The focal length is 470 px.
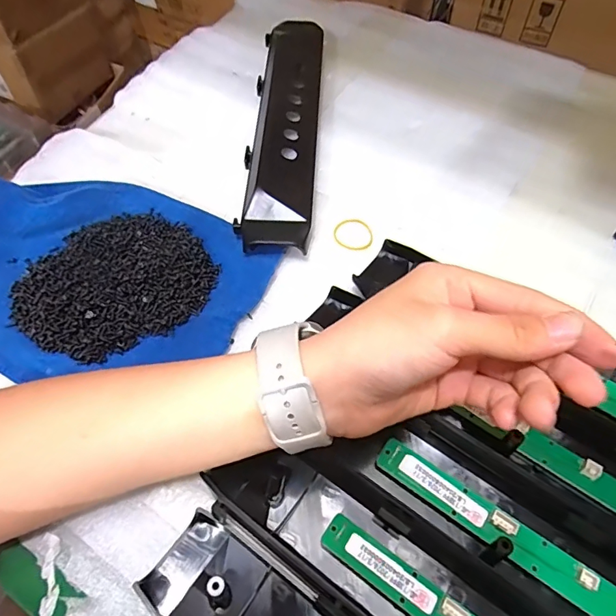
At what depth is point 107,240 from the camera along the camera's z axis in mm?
347

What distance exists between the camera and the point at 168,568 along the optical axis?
24.1 centimetres

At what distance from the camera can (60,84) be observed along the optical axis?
4.499ft

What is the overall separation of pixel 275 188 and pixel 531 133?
0.23 m

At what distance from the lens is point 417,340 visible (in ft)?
0.62

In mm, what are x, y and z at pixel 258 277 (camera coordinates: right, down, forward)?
(-36, -22, 334)

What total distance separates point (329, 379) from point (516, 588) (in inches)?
6.04

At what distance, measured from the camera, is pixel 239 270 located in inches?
13.34

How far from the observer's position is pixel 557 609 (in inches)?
9.13

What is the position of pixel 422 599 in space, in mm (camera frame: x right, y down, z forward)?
(56, 143, 229)

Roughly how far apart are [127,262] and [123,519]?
0.562ft

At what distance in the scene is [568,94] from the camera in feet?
1.42

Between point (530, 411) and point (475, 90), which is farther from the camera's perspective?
point (475, 90)

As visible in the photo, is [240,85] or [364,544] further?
[240,85]

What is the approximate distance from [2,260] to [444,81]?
1.352 ft

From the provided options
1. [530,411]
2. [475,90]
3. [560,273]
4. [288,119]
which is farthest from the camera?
[475,90]

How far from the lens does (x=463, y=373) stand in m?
0.23

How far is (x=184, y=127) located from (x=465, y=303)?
346 millimetres

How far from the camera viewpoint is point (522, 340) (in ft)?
0.62

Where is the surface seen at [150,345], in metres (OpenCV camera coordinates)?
(-0.105, 0.025, 0.313)

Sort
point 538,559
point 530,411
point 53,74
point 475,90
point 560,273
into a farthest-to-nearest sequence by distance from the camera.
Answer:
1. point 53,74
2. point 475,90
3. point 560,273
4. point 538,559
5. point 530,411

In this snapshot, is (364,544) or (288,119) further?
(288,119)

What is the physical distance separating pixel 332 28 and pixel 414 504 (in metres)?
0.47
